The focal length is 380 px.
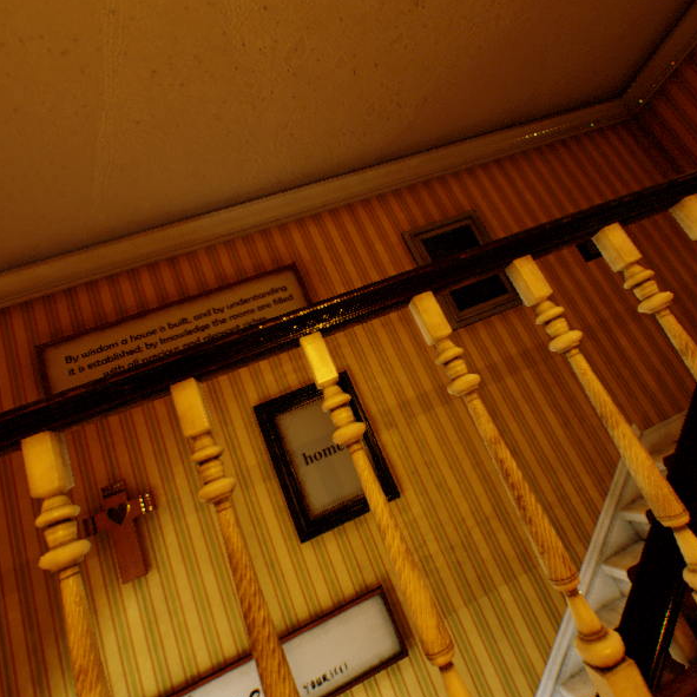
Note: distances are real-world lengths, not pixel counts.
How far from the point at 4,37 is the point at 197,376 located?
2.08 metres

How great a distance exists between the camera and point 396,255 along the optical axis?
3.36 metres

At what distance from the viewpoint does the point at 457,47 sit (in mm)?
2747

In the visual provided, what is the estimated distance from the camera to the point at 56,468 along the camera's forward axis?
34.1 inches

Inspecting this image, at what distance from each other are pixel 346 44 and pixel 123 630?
393 cm

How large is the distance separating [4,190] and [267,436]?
2.28 metres

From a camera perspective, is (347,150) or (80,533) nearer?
(80,533)

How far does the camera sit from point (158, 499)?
2.60m

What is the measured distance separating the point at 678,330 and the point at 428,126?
116 inches

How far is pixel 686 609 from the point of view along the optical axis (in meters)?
2.08

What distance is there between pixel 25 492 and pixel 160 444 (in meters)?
0.89

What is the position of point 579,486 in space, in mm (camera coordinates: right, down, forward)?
(1747, 1042, 2809)

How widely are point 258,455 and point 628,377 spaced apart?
10.0 feet

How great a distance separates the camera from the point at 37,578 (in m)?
2.41

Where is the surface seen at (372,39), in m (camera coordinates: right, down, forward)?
(0.15, -1.98, 2.45)

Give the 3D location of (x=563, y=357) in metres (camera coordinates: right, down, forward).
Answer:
(1.80, 0.08, 3.14)

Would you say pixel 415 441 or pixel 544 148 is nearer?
pixel 415 441

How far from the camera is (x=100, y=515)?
8.24 feet

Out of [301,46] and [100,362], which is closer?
[301,46]

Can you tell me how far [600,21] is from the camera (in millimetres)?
3049

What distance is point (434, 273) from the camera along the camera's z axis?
1086 millimetres

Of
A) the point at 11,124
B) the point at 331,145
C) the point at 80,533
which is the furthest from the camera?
the point at 331,145

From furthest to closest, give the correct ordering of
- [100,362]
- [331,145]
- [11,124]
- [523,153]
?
[523,153], [331,145], [100,362], [11,124]
